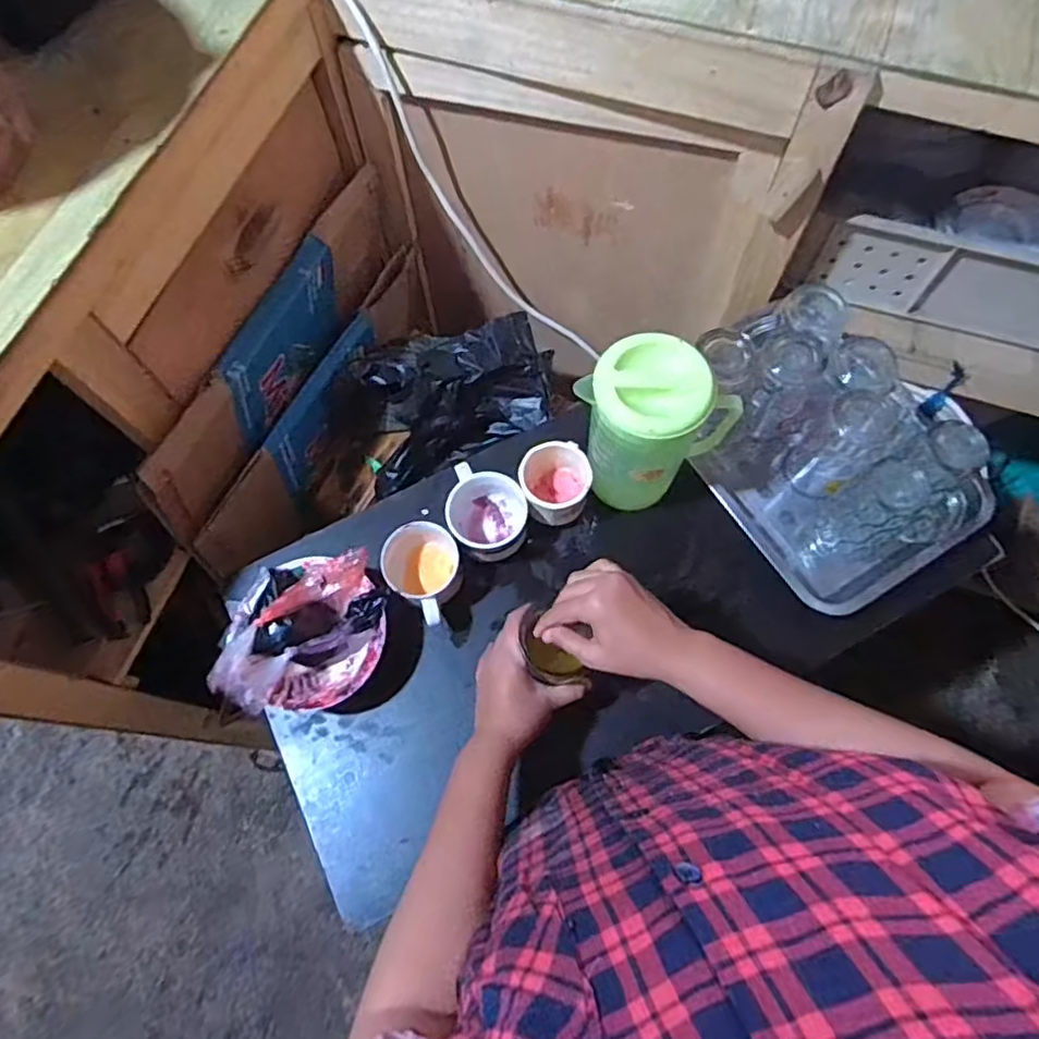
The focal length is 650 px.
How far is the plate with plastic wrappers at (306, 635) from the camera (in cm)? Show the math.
Edges: (222, 640), (385, 639)
Actual size ≈ 17.1 cm
Apparent size = √((385 − 222)² + (640 − 639)²) = 163 px
Depth = focal length × actual size ÷ apparent size = 650 × 17.1 ÷ 163 = 68.2 cm
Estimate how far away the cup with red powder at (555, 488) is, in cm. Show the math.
Edges: (554, 441), (554, 526)
Actual size ≈ 9.6 cm
Apparent size = 526 − 441 = 85 px
Depth = focal length × actual size ÷ apparent size = 650 × 9.6 ÷ 85 = 73.4 cm
